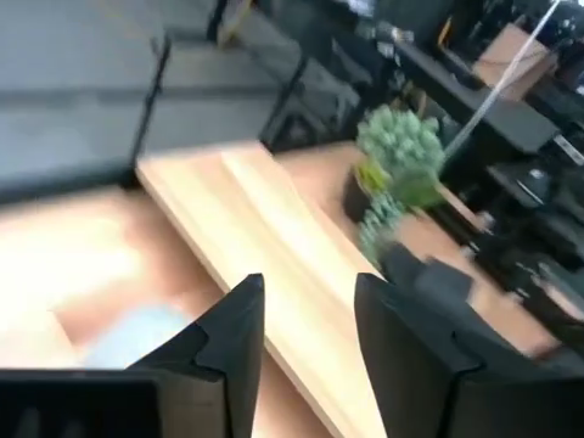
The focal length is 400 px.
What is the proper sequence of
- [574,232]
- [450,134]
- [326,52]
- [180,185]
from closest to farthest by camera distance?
1. [180,185]
2. [574,232]
3. [450,134]
4. [326,52]

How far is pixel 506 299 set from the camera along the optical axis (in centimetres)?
71.3

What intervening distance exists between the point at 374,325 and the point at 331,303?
357 mm

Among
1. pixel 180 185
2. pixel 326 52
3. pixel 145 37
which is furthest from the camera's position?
pixel 326 52

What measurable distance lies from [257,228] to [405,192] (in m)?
0.259

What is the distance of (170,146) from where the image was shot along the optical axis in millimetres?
1950

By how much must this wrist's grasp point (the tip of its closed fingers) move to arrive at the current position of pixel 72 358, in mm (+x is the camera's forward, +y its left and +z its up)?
(184, 174, -89)

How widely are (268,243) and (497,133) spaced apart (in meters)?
0.790

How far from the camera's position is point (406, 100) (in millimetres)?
1135

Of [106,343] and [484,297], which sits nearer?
[106,343]

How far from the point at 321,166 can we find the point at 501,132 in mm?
541

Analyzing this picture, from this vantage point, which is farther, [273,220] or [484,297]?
[484,297]

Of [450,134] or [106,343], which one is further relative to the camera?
[450,134]

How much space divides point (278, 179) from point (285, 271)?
150mm

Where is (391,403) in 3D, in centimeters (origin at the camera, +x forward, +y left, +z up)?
(7.0, -1.7, -3.3)

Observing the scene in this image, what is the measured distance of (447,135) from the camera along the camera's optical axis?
106.4 cm

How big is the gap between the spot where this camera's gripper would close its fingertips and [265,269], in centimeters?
30.3

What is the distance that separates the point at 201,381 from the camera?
4.1 centimetres

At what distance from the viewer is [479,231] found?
2.625 ft

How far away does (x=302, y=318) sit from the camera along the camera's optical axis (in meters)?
0.392

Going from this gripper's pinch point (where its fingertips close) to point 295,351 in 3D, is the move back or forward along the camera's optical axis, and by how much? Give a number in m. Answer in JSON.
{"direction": "forward", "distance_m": 0.252}

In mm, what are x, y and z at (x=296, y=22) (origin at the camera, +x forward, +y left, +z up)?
(3719, -33, 1847)

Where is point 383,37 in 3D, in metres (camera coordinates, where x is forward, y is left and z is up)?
(2.112, -0.479, 0.957)

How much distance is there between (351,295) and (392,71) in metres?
1.186

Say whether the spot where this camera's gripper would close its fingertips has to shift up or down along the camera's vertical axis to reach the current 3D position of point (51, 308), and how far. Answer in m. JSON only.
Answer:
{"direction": "down", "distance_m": 0.054}

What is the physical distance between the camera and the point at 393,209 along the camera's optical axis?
1.923 feet

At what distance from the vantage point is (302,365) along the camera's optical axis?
0.355 m
